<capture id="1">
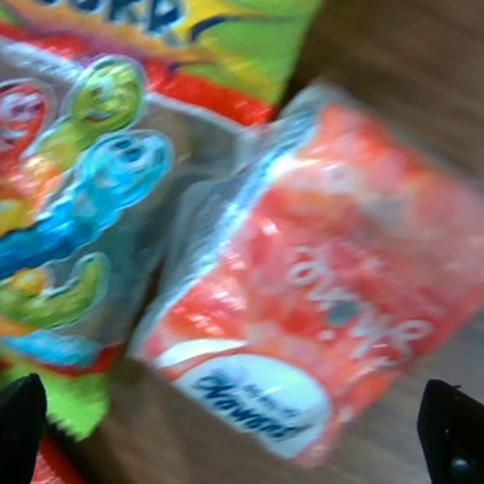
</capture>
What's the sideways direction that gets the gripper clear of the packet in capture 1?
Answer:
Left.
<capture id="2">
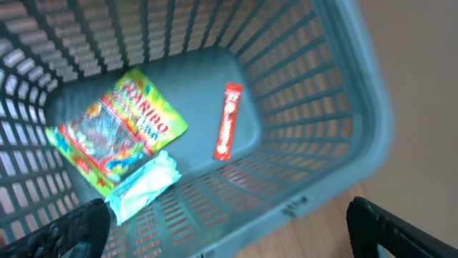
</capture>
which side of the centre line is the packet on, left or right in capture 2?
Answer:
Left.
